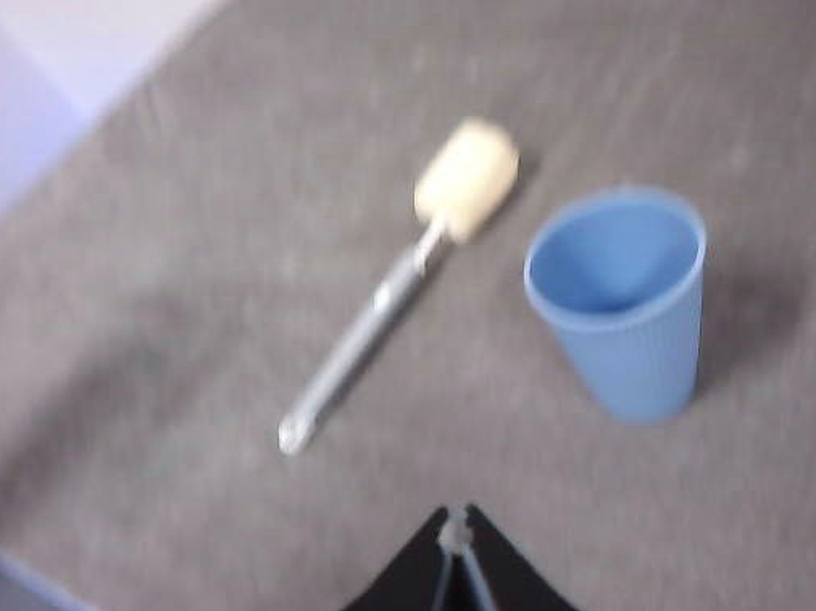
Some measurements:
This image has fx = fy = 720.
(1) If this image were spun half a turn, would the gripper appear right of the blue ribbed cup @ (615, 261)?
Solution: yes
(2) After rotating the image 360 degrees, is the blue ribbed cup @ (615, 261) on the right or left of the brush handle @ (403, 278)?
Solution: right
